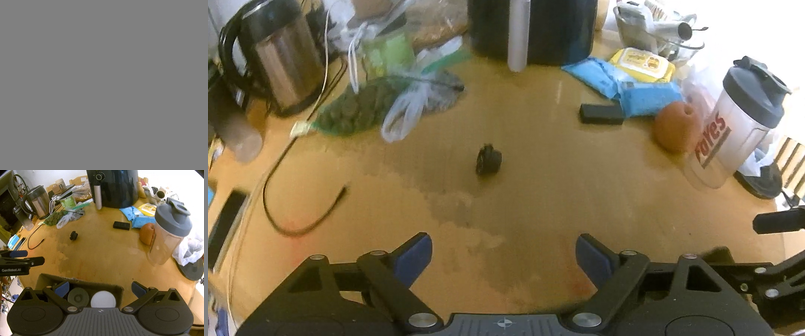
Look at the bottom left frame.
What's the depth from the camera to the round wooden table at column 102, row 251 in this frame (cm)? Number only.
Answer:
33.2
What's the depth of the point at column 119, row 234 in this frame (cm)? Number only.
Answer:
36.0
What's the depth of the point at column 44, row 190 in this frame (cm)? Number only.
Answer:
46.7
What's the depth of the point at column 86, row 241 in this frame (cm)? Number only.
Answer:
37.1
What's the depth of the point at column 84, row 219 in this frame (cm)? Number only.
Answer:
45.8
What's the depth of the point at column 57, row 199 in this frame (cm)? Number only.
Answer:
42.7
